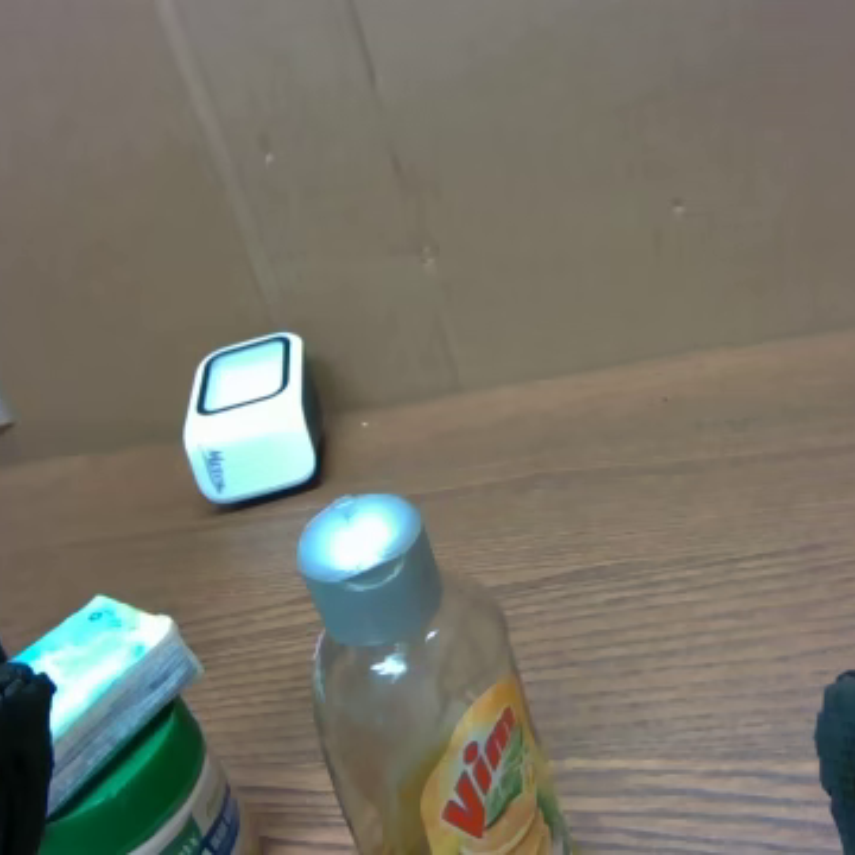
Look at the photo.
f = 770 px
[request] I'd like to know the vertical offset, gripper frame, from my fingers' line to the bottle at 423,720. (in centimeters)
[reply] Down 7.1 cm
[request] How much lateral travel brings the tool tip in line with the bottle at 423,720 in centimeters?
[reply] Left 0.7 cm
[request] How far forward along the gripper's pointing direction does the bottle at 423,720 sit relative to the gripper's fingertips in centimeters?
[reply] 6.7 cm
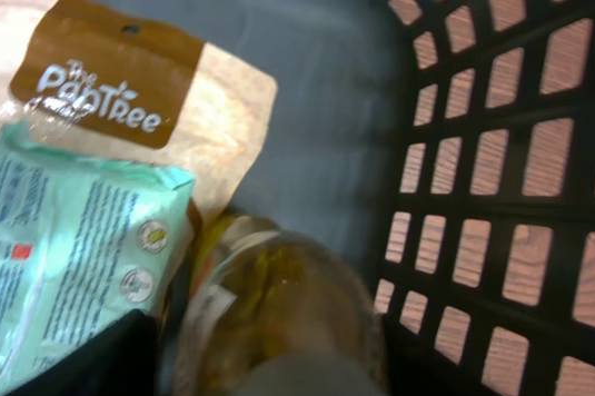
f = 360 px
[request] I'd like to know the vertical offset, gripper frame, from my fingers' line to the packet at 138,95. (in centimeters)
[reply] Up 4.3 cm
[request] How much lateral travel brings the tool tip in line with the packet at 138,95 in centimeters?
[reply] Left 5.5 cm
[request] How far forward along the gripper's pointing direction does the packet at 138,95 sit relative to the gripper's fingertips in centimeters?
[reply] 9.7 cm
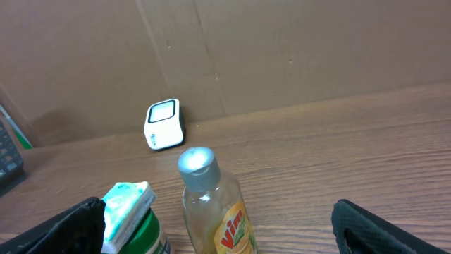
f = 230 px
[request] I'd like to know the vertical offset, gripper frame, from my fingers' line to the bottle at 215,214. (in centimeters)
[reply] Down 7.2 cm
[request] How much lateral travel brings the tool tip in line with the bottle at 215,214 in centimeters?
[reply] Left 0.7 cm
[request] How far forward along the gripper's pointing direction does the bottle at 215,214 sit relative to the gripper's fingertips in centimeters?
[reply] 6.7 cm
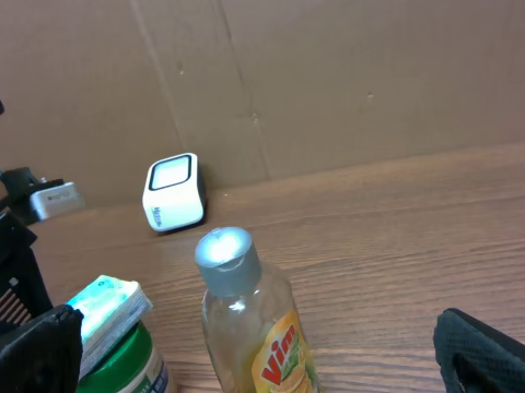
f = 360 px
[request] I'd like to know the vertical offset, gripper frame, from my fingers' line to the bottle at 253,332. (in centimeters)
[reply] Down 7.2 cm
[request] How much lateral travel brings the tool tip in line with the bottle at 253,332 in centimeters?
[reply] Left 0.7 cm
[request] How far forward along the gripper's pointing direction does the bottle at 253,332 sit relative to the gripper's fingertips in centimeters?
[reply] 6.7 cm
